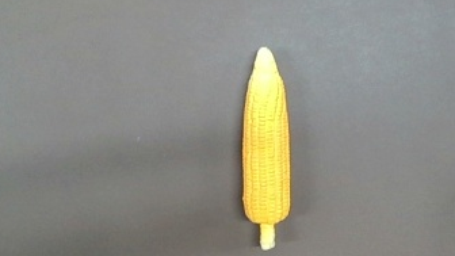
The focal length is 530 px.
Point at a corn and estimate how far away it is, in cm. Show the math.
Position in the image: (267, 123)
Edge pixels: (266, 49), (266, 248)
Apparent size = 248 - 49 = 199 px
Actual size ≈ 20.7 cm
Depth = focal length × actual size / apparent size = 530 × 20.7 / 199 = 55.1 cm
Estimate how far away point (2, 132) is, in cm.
56.7
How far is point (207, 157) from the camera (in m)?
0.572
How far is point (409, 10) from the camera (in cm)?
55.4
